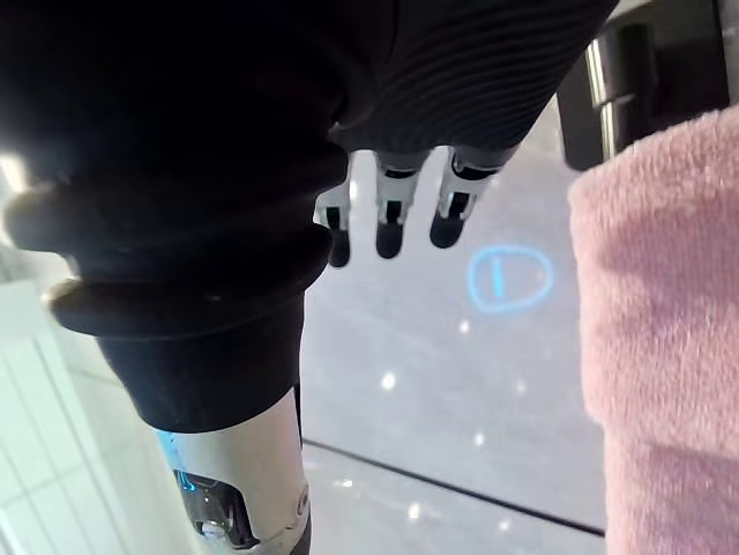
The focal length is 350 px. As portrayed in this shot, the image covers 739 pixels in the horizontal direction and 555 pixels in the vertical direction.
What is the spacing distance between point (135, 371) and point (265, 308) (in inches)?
0.97

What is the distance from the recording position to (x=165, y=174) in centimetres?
4.3

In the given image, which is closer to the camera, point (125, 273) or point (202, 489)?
point (125, 273)

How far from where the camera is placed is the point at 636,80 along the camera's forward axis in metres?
0.15

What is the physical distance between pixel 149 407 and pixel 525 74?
0.10 meters

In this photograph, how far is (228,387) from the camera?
0.06 metres

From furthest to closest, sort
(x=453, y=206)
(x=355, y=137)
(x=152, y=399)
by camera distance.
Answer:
1. (x=453, y=206)
2. (x=355, y=137)
3. (x=152, y=399)

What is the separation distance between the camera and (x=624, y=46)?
0.15 metres

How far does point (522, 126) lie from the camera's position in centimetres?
8.7

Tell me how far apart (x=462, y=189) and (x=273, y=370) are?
98 millimetres

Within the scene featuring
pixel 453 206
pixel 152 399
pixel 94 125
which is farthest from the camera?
pixel 453 206

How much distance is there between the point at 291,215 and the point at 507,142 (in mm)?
65

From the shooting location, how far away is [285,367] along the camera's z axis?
73 mm

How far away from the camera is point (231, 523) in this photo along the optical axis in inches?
3.24

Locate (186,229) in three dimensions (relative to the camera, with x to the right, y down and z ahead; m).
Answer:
(-0.024, -0.008, 0.047)

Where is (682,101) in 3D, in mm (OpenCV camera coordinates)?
(138, -82, 149)

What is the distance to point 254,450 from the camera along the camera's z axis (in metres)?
0.07

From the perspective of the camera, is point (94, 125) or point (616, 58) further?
point (616, 58)

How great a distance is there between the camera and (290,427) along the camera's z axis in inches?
3.16

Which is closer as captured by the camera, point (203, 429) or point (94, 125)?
point (94, 125)

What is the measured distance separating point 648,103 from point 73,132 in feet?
0.65

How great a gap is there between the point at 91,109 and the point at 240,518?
0.09m

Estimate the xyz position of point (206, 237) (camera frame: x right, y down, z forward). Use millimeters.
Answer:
(-22, -8, 50)
